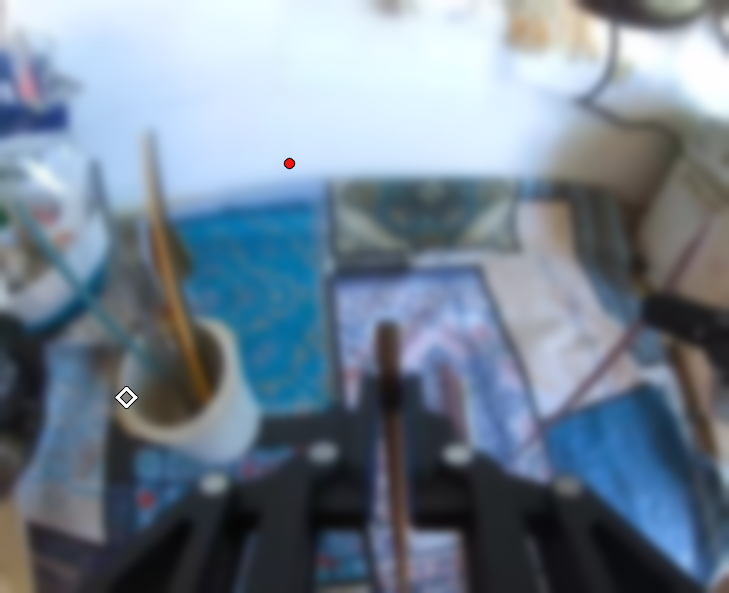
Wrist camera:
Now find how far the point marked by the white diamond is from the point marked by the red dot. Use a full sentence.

In the real scene, the point marked by the red dot and the point marked by the white diamond are separated by 29.0 cm, point to point.

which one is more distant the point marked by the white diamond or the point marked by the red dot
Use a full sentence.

Checking the point marked by the white diamond against the point marked by the red dot, the farther from the camera turns out to be the point marked by the red dot.

